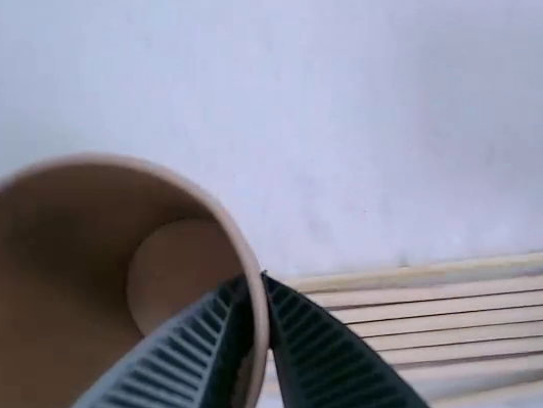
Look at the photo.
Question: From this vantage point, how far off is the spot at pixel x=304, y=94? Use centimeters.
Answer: Maybe 20.8 cm.

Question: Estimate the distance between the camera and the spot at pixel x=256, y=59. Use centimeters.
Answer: The spot at pixel x=256, y=59 sits about 20.4 cm away.

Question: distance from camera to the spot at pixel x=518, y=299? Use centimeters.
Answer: Maybe 19.2 cm.

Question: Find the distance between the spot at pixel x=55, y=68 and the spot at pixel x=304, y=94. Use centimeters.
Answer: Best guess: 11.5 cm.

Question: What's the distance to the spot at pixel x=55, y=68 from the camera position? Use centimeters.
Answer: 21.6 cm or so.

